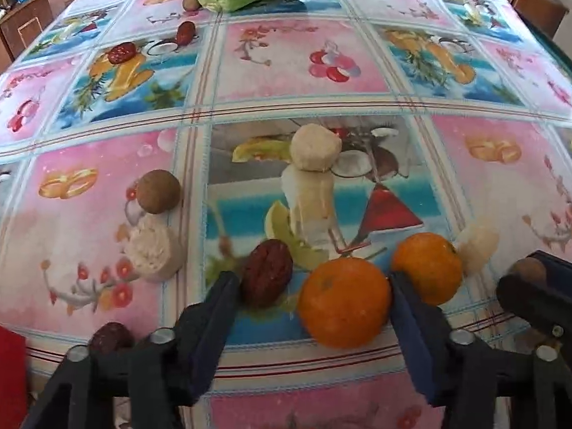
Could you tell me the width of the orange at (345, 295)? A rough figure will do.
=> roughly 3 centimetres
Depth reading at the orange at (345, 295)? A rough figure will do.
=> roughly 10 centimetres
Quick one: depth of the brown round fruit at (158, 190)? A rough figure will do.
=> roughly 13 centimetres
